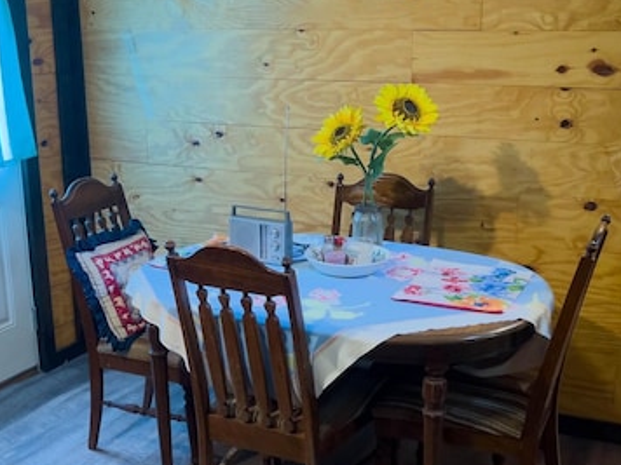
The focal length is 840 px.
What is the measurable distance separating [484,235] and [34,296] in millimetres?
1993

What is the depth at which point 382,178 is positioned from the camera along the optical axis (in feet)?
10.5

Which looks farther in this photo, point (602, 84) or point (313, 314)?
point (602, 84)

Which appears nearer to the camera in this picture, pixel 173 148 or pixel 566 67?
pixel 566 67

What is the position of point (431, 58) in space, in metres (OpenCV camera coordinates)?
(0.46, -0.66, 3.18)

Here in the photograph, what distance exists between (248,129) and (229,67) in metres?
0.28

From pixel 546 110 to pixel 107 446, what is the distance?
2048 millimetres

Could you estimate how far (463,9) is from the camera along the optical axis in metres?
3.09

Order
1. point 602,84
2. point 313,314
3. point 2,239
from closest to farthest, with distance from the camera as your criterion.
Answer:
1. point 313,314
2. point 602,84
3. point 2,239

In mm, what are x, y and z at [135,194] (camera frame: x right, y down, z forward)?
(-816, -178, 3921)

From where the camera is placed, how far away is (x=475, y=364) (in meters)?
2.65

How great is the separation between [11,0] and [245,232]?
5.40 feet

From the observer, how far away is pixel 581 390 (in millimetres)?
3206

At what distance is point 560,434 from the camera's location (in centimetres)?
325

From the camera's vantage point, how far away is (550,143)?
10.0ft

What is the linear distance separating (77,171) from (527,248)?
2076 mm

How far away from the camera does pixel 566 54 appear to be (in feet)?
9.74

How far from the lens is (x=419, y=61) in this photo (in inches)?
126

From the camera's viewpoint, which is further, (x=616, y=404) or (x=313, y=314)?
(x=616, y=404)

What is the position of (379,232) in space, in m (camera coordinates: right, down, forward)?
(0.23, 0.00, 2.77)

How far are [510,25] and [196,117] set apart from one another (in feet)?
4.63

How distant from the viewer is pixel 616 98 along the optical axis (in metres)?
2.92

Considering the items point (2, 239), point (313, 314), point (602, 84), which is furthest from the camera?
point (2, 239)
